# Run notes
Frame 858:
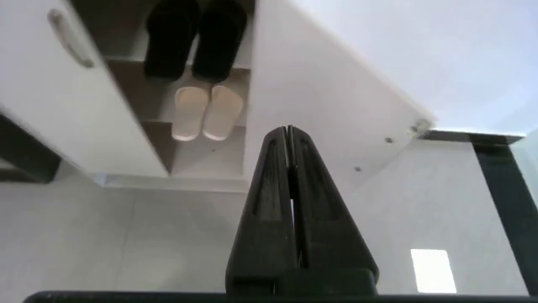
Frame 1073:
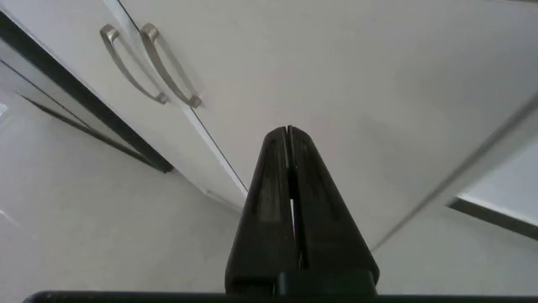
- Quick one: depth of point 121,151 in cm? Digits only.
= 109.4
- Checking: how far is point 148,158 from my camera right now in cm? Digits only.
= 92.9
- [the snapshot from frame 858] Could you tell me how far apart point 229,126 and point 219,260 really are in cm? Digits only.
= 46.9
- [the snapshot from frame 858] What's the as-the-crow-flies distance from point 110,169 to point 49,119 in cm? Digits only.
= 30.9
